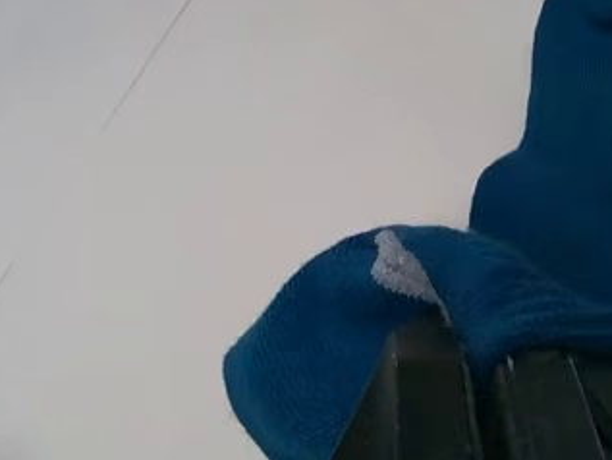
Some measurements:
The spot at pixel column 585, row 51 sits 0.171 meters from the camera.
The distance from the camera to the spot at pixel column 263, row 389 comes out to 0.121 meters.
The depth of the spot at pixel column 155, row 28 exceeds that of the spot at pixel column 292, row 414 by 0.226 meters.
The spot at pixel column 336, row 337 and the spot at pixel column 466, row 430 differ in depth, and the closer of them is the spot at pixel column 466, row 430.
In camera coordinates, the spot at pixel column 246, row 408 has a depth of 0.124 meters.
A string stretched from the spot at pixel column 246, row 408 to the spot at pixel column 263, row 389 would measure 0.006 meters.
